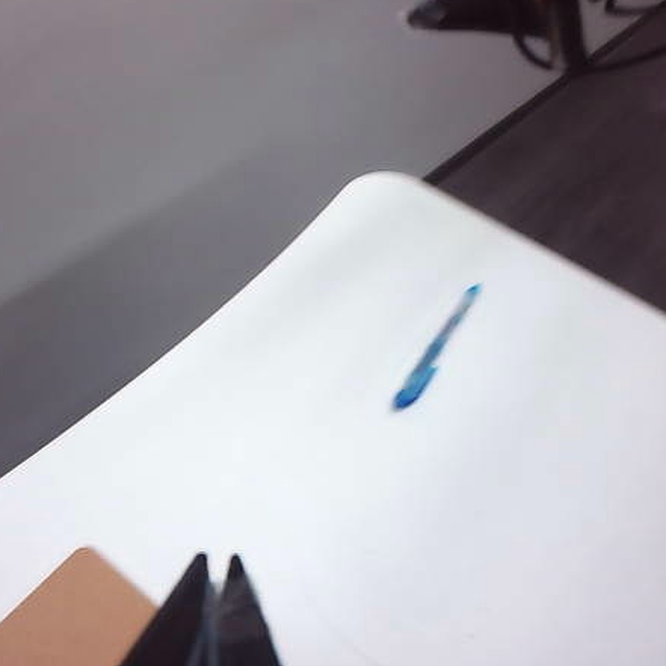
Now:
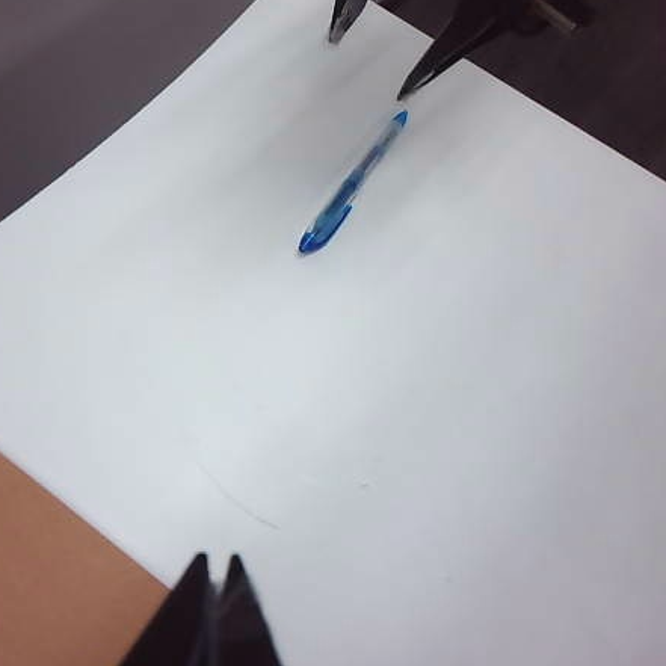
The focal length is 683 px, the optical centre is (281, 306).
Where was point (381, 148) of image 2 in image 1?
[459, 317]
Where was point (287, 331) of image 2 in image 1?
[386, 481]
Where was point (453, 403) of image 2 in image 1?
[546, 555]
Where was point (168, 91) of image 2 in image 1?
[271, 269]
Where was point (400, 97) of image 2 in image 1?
[472, 272]
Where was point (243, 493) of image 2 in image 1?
[356, 636]
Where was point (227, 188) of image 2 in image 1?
[325, 351]
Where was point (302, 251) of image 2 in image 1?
[395, 408]
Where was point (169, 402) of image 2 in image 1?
[284, 546]
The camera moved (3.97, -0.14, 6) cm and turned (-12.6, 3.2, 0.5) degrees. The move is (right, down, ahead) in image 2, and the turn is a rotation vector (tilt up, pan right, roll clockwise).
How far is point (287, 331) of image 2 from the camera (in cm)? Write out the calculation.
Same point in image 1: (386, 481)
Lens distortion: small
Without the rotation = (386, 481) rotated by (12.6, -3.2, -0.5) degrees = (345, 326)
Shift in x = 345 − 287 = 58 px
Pixels from centre = 345 − 281 = 64 px
Depth = (focal length × move right − pixels from centre × move ahead) ÷ shift = (683 × 3.97 − 64 × 6) ÷ 58 = (2711.51 − 384) ÷ 58 = 2327.51 ÷ 58 = 40.1 cm
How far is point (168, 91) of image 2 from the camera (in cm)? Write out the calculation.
Same point in image 1: (271, 269)
Lens distortion: small
Without the rotation = (271, 269) rotated by (12.6, -3.2, -0.5) degrees = (231, 114)
Shift in x = 231 − 168 = 63 px
Pixels from centre = 231 − 281 = -50 px
Depth = (focal length × move right − pixels from centre × move ahead) ÷ shift = (683 × 3.97 − (-50) × 6) ÷ 63 = (2711.51 − (-300)) ÷ 63 = 3011.51 ÷ 63 = 47.8 cm
